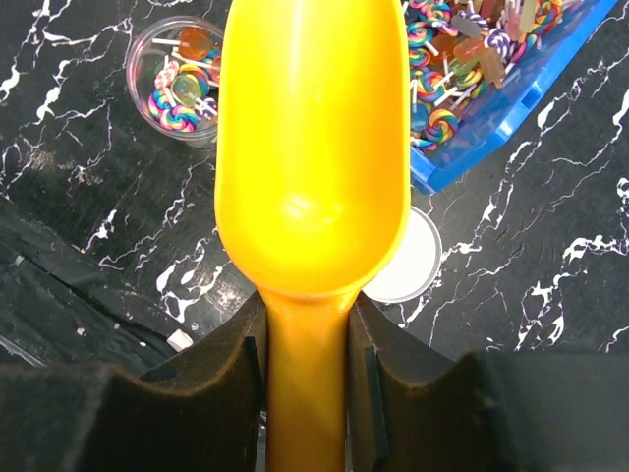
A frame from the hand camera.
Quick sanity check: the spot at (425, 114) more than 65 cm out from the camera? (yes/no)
No.
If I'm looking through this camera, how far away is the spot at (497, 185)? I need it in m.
0.380 m.
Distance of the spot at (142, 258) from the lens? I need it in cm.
35.6 cm.
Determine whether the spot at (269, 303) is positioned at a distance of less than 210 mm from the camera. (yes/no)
Yes.
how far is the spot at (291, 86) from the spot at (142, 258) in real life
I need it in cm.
26.2 cm.
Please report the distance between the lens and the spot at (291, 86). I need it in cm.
14.4 cm.
